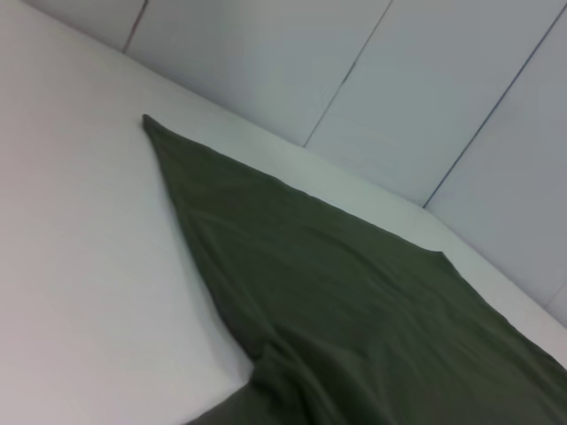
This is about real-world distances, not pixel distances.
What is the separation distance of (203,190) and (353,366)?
239mm

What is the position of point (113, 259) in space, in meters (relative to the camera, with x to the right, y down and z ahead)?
(-0.097, 0.026, 0.323)

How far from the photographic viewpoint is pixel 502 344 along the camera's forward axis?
61.5 cm

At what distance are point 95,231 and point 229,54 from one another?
700 millimetres

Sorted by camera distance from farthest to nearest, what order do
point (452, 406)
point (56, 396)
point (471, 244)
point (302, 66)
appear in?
point (471, 244) > point (302, 66) > point (452, 406) > point (56, 396)

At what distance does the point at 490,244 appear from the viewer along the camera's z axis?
1169 mm

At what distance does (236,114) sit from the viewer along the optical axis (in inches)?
40.21

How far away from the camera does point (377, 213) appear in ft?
3.072

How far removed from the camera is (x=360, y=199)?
0.959m

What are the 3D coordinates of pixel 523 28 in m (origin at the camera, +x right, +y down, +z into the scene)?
(0.531, -0.407, 1.181)

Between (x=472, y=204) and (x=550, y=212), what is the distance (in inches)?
7.08

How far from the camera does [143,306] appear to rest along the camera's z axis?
0.969 feet

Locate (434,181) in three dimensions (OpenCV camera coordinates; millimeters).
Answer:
(377, -83, 1303)

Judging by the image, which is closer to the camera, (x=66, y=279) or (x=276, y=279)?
(x=66, y=279)

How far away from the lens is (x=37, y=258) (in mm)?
283

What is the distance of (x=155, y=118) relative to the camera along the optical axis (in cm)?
67.7

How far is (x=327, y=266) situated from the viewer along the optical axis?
20.74 inches

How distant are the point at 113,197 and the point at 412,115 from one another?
2.986ft

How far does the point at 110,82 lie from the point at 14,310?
53.0cm

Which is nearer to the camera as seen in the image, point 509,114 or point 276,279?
point 276,279

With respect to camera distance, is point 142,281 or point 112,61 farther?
point 112,61

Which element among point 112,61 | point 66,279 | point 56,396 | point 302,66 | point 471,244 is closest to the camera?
point 56,396

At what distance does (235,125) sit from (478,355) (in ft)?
1.835
